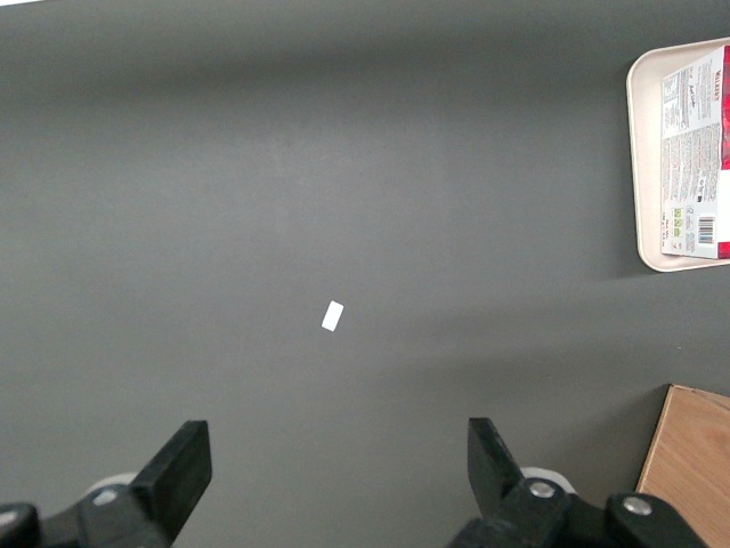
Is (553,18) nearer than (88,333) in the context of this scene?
Yes

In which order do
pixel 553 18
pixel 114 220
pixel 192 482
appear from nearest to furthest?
pixel 192 482
pixel 553 18
pixel 114 220

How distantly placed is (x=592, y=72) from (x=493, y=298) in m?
0.297

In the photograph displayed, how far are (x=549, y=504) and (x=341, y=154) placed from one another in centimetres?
51.1

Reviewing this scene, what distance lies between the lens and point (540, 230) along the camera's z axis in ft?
1.818

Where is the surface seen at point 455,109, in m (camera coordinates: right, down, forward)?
(0.107, -0.210, 0.542)

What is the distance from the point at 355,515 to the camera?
2.032ft

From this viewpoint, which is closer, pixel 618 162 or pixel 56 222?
pixel 618 162

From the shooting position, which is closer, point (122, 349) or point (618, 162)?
point (618, 162)

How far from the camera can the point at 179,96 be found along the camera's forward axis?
55.1cm

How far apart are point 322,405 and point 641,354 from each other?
1.389ft

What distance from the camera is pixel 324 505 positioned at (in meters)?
0.619

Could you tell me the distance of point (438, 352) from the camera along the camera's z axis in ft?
1.904

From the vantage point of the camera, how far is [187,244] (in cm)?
57.4

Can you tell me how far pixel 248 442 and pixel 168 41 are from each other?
1.735 ft

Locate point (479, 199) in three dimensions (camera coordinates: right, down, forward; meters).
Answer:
(0.139, -0.101, 0.553)

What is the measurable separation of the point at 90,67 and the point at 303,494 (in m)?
0.625

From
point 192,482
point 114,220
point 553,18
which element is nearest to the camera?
point 192,482

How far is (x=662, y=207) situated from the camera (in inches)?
20.76

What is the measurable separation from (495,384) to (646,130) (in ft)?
1.186

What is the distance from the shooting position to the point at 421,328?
0.576m

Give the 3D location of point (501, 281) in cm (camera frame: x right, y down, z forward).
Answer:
(17.0, 0.2, 56.4)

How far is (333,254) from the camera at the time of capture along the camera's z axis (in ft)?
1.866
